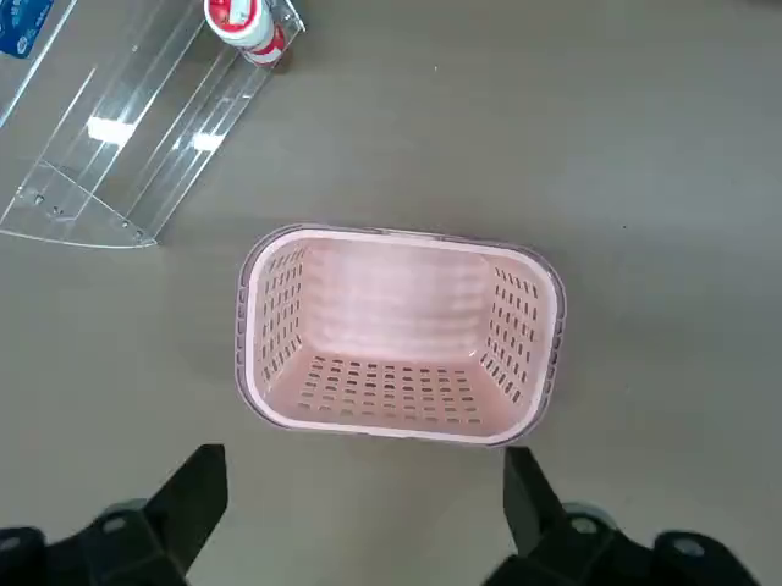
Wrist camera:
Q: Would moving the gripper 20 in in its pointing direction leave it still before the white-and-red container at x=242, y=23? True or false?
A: False
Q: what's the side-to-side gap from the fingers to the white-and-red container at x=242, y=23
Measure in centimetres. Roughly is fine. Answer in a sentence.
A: With respect to the gripper tips, the lateral displacement of the white-and-red container at x=242, y=23 is 13 cm to the left.
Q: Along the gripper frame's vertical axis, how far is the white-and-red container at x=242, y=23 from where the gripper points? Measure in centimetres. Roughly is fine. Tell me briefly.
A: The gripper should go 26 cm up.
